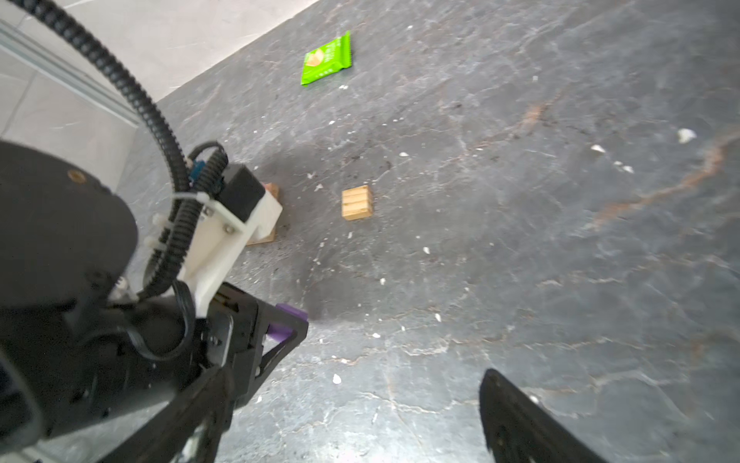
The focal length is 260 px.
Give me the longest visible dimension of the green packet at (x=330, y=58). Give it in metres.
Roughly 0.079 metres at its longest.
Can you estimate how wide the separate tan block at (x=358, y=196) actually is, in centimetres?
I'd estimate 3.4 centimetres.
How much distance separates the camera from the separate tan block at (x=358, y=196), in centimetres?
Its depth is about 27.7 centimetres.
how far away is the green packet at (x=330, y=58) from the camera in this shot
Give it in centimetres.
36.7 centimetres or so.
